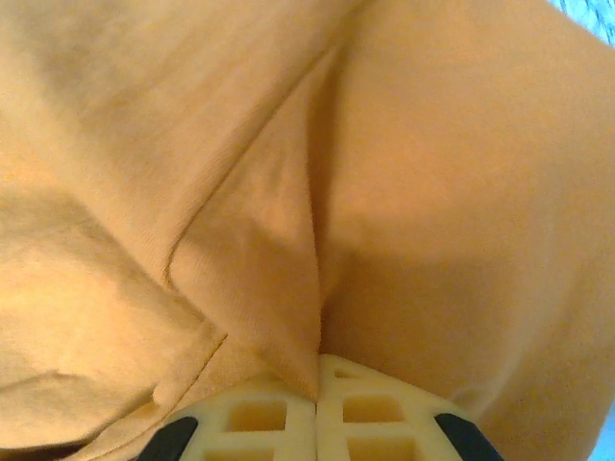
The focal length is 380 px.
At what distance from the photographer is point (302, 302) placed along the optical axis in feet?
0.297

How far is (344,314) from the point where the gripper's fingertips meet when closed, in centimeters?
1.7

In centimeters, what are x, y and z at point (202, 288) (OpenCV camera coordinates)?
(-2.4, 1.3, 8.3)

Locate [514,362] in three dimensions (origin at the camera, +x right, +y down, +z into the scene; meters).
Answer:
(0.057, 0.037, 0.103)

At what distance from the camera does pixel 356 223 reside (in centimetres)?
10.3

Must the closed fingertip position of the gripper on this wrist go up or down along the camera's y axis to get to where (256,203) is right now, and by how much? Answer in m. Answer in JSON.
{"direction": "up", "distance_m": 0.042}

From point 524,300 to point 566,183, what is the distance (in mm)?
37

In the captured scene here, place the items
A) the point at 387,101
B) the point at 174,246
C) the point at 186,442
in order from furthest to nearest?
the point at 387,101 > the point at 174,246 > the point at 186,442

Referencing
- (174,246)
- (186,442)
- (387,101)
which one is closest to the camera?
(186,442)

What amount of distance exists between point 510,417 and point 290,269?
0.078 m

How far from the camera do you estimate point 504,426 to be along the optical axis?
0.106 metres

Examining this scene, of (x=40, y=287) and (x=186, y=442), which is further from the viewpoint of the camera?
(x=40, y=287)

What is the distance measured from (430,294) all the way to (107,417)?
0.292 feet

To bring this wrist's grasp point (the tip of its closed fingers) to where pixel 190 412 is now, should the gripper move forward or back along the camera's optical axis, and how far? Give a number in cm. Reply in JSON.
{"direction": "back", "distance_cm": 2.8}

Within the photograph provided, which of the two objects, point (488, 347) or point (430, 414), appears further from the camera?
point (488, 347)

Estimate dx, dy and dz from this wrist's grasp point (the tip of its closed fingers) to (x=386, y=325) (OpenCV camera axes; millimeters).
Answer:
(19, -10, 6)

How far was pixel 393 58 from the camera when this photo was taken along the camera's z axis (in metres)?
0.104

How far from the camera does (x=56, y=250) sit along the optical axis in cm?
9.4

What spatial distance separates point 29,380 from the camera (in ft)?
0.311

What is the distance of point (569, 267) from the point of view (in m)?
0.109

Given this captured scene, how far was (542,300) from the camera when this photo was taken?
105 mm

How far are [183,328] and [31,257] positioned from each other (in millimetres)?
42

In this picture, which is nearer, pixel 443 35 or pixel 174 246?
pixel 174 246

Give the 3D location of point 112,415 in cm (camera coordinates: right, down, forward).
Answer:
(-5.0, 4.7, 9.4)

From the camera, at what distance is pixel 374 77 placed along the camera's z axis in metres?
0.103

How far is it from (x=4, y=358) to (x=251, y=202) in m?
0.073
